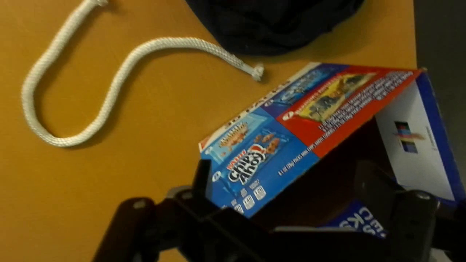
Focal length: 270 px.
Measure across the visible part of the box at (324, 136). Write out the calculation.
Physical size ~ 32.5 cm
Edge pixels: (198, 145), (444, 128)
Apparent size = sqrt((444 - 198)**2 + (145 - 128)**2) = 247 px
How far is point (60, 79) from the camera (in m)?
0.392
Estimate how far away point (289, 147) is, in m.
0.281
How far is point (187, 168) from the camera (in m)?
0.471
